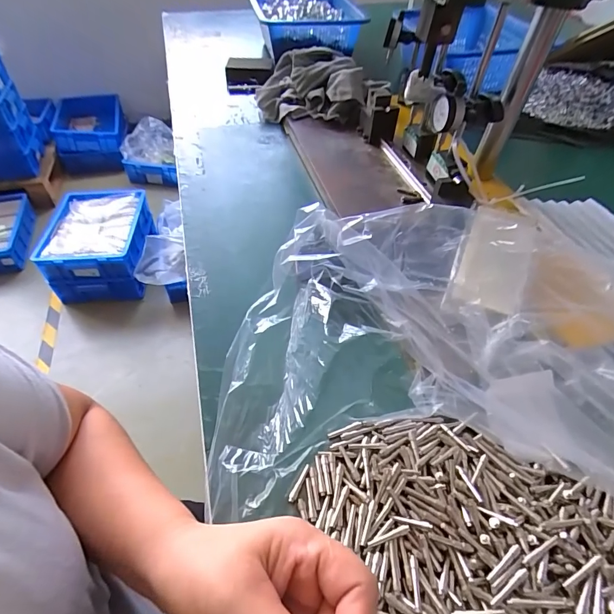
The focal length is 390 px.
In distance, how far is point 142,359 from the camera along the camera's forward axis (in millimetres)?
1319

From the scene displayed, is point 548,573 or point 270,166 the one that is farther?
point 270,166

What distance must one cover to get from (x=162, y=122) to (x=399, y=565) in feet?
7.913

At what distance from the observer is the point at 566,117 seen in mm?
701

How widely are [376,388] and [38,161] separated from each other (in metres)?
2.254

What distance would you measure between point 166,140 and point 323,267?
6.715ft

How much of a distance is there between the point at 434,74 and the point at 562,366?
39.0cm

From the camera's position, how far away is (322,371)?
27.9 centimetres

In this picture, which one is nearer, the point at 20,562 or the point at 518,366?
the point at 20,562

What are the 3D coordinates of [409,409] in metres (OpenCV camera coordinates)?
(0.082, 0.083, 0.311)

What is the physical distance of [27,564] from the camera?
7.67 inches

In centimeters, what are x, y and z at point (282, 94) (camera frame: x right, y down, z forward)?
(-4.4, -38.3, 71.5)

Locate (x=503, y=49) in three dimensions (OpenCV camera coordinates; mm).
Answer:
(317, -415, 646)

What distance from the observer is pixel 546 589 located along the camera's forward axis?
8.71 inches

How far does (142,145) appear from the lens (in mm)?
2052

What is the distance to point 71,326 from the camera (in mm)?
1416

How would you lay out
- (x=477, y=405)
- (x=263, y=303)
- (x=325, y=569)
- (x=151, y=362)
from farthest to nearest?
(x=151, y=362)
(x=263, y=303)
(x=477, y=405)
(x=325, y=569)

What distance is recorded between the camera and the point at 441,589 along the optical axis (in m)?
0.232

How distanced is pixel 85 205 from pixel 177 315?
0.621 meters

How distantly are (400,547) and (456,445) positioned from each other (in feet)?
0.278

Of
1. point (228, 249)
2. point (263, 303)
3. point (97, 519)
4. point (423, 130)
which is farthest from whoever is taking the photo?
point (423, 130)

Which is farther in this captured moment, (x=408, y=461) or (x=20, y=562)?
(x=408, y=461)

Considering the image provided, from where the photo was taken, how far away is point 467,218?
294 mm
